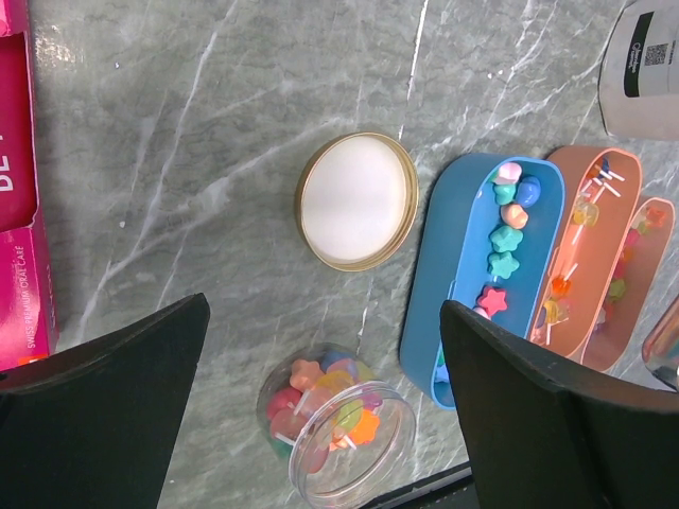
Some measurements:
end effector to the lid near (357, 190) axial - 11.4 cm
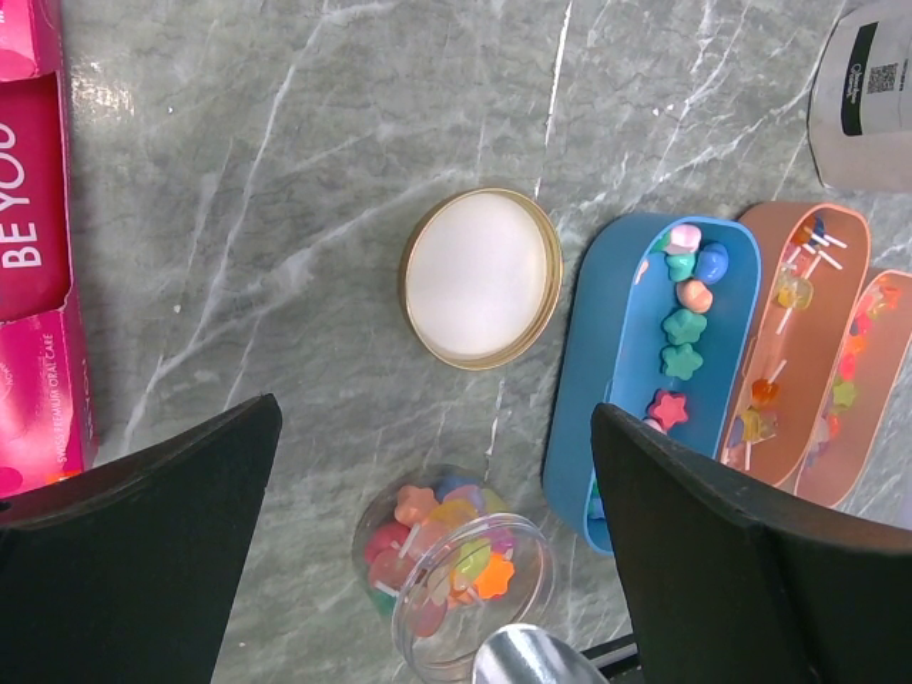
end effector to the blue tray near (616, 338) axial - 9.3 cm
